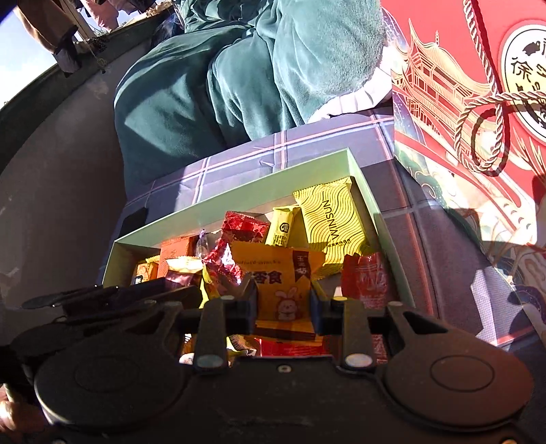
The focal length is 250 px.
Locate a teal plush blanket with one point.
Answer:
[256,68]

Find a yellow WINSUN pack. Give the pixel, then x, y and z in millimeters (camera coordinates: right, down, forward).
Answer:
(331, 222), at (49, -2, 261)

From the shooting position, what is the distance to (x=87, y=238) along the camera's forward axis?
0.861 m

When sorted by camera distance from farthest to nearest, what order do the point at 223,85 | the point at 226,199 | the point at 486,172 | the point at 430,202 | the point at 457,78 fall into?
1. the point at 223,85
2. the point at 226,199
3. the point at 430,202
4. the point at 486,172
5. the point at 457,78

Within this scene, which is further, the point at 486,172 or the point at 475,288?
the point at 475,288

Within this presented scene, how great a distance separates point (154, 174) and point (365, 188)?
1.562 feet

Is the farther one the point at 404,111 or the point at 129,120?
the point at 129,120

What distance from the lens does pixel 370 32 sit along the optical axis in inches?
9.37

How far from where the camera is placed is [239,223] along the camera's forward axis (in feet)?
1.002

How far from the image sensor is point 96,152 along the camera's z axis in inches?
37.20

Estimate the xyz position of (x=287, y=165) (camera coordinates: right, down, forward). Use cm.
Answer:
(0.6, -8.7, 37.3)

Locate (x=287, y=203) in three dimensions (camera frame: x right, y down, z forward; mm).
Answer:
(5, -27, 319)

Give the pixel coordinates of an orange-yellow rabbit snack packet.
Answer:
[281,290]

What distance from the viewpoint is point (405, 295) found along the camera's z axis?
7.03 inches

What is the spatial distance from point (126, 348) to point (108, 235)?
120.0 centimetres

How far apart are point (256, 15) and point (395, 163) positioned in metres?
0.776

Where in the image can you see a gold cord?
(478, 102)

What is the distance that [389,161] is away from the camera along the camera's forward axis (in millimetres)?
309

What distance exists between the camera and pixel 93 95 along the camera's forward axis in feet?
2.933

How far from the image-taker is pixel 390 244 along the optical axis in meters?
0.197

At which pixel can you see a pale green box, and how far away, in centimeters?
[238,202], 31.5 centimeters

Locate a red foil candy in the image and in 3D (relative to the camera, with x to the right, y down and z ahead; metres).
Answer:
[244,226], at (-0.047, 0.003, 0.305)

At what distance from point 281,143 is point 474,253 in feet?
1.074
